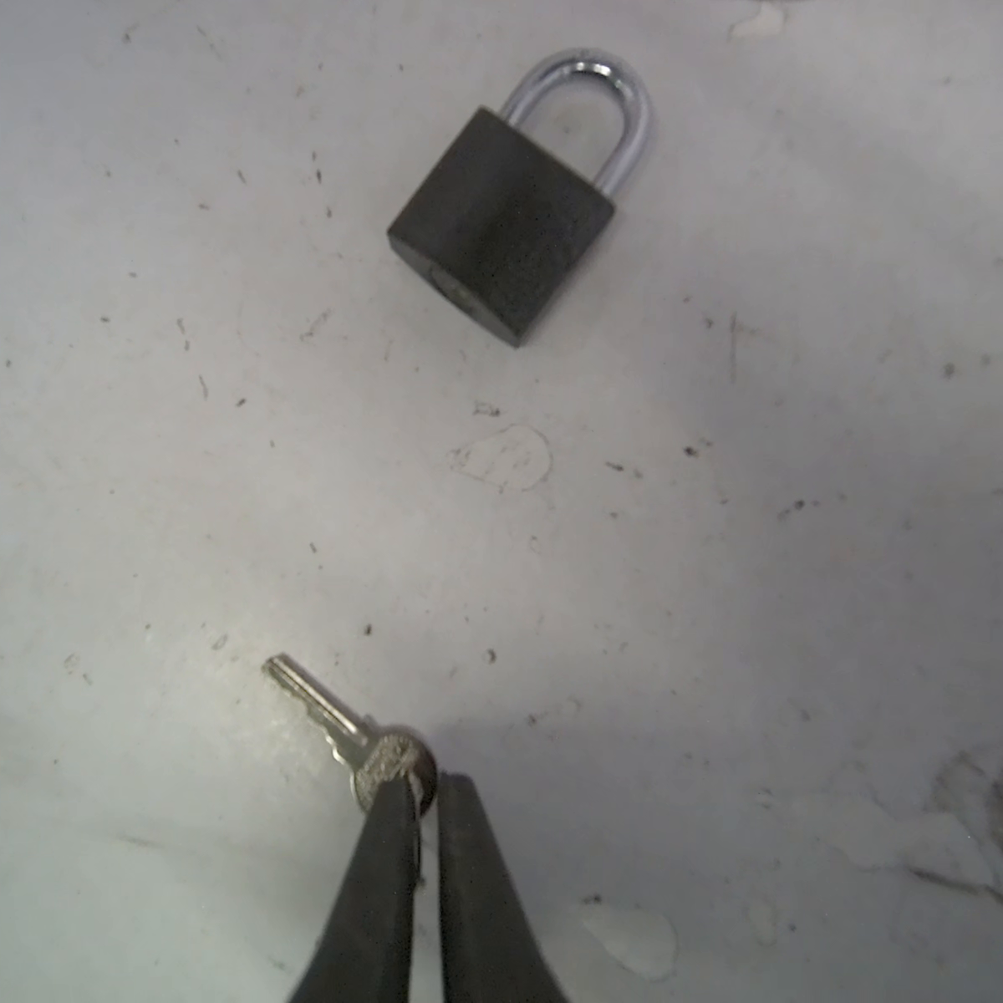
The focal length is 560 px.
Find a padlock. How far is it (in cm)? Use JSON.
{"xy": [498, 224], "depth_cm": 10.0}
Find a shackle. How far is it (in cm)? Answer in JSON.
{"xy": [593, 64], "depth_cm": 11.1}
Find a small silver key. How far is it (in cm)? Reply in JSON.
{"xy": [387, 754], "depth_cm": 10.8}
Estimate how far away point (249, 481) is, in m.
0.115
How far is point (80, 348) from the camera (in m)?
0.121
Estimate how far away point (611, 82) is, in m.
0.110
